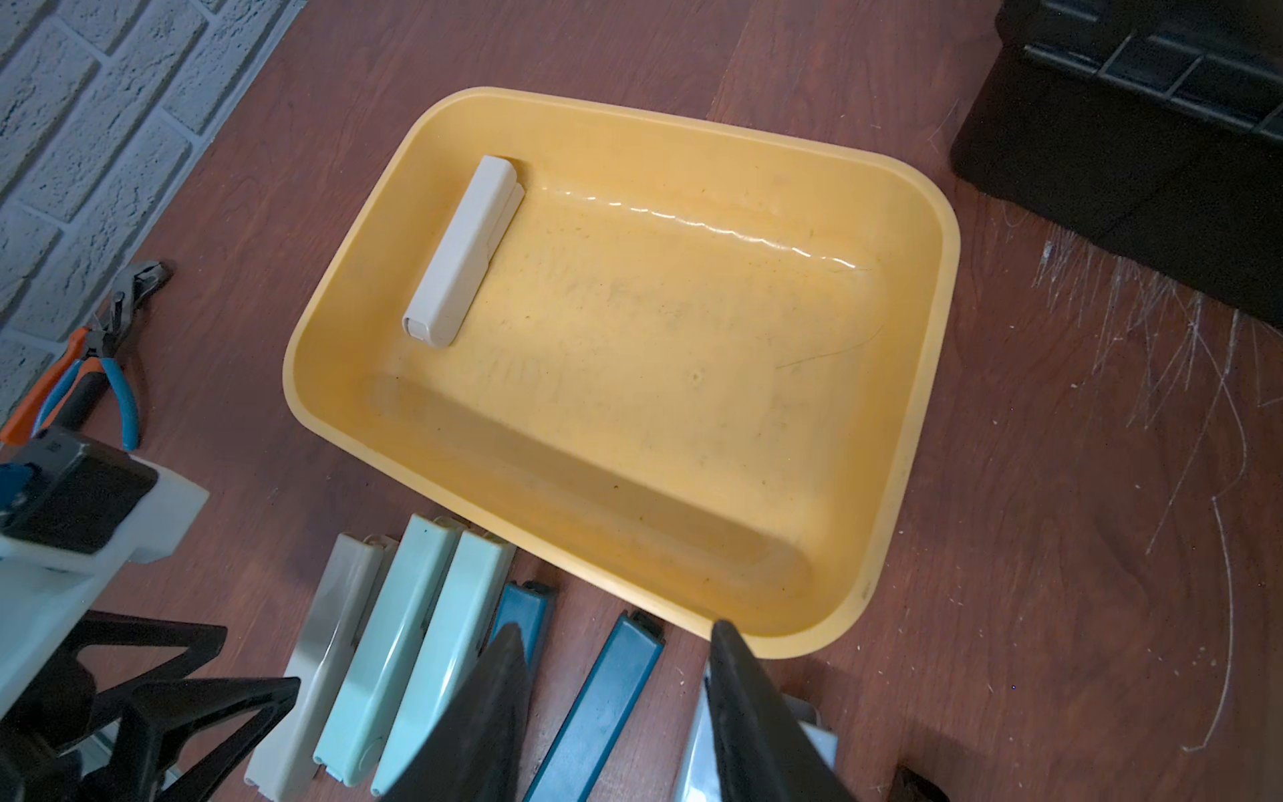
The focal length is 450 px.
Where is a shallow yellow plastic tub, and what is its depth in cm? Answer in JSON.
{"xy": [665, 410], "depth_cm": 29.5}
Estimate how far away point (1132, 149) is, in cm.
22.1
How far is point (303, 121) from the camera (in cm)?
44.8
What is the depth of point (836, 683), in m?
0.239
